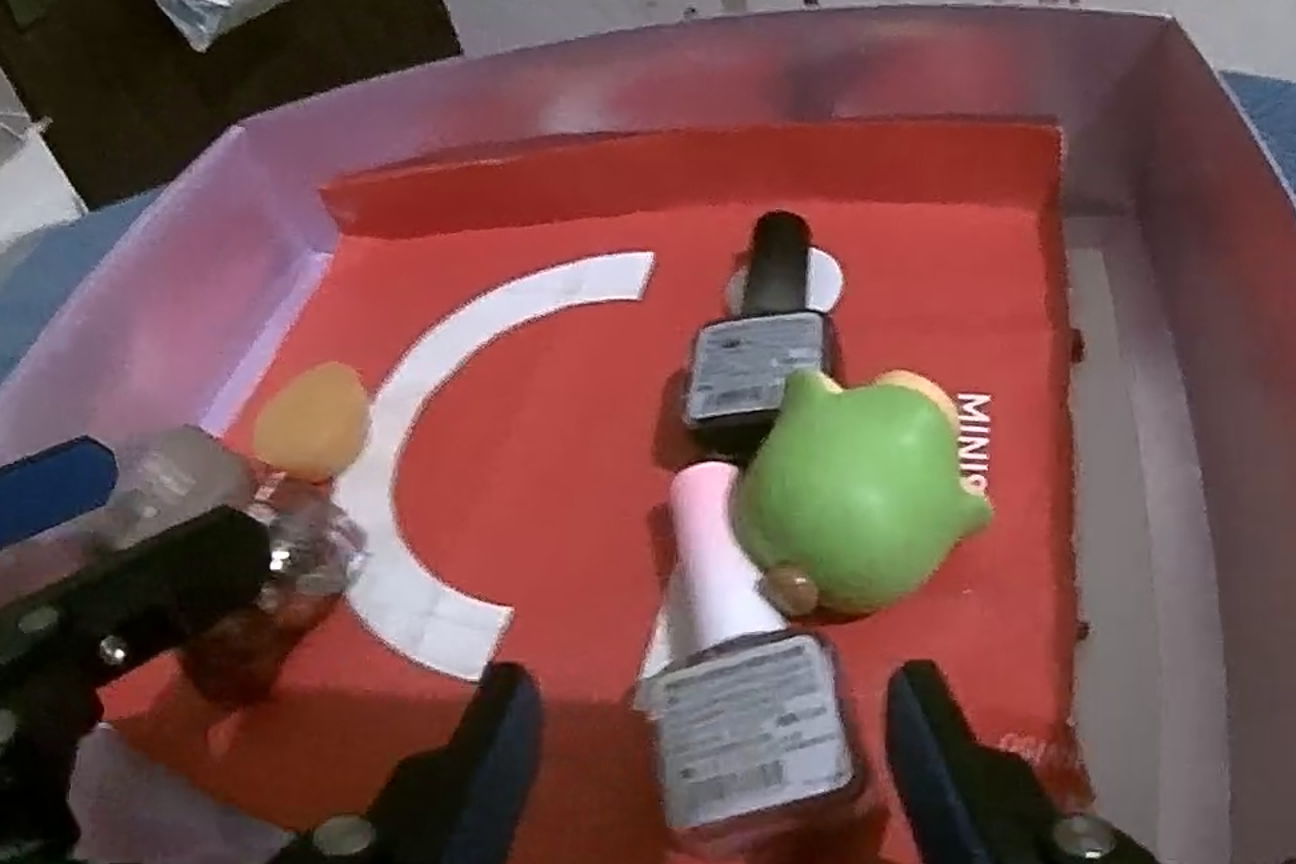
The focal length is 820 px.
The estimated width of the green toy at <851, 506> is 0.043m.
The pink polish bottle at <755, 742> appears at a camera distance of 0.126m.
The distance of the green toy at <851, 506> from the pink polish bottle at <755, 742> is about 0.043m.
